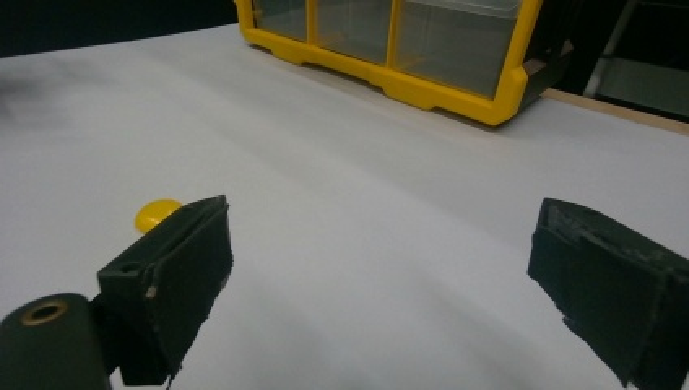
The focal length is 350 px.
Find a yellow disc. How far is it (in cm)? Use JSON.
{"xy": [158, 208], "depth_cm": 21.2}
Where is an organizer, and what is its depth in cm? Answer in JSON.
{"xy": [449, 52], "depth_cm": 31.6}
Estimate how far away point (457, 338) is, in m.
0.16
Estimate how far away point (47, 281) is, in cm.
17.5
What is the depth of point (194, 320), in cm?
7.8
